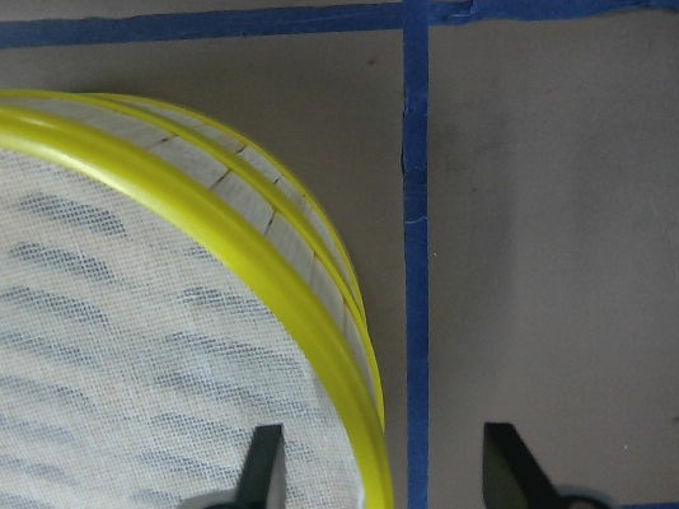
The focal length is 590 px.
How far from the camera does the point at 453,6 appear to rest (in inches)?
9.09

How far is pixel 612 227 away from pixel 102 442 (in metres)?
0.216

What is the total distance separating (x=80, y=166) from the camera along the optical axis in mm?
129

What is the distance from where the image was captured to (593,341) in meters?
0.270

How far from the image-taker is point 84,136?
0.131 m

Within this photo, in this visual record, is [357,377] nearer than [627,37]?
Yes

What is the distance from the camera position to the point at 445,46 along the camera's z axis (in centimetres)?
23.5

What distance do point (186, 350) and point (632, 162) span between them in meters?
0.195

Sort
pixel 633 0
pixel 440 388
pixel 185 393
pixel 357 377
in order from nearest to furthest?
pixel 357 377, pixel 185 393, pixel 633 0, pixel 440 388

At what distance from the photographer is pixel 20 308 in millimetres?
175

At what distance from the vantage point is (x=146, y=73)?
0.777 ft

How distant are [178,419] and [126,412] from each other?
17mm

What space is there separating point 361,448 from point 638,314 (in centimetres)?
17.6

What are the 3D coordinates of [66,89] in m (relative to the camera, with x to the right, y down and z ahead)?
(-0.111, -0.067, 0.238)

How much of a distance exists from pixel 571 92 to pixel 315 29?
10.7cm

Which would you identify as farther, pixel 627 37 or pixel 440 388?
pixel 440 388

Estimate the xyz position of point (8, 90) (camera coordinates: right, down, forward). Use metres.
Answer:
(-0.132, -0.065, 0.234)

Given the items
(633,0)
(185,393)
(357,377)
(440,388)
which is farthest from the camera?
(440,388)

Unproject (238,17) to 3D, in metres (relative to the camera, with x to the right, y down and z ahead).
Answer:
(-0.040, -0.094, 0.231)

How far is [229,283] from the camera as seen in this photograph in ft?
0.537

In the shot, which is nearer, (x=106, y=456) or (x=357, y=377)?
(x=357, y=377)

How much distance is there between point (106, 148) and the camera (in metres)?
0.130

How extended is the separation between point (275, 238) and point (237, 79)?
114mm
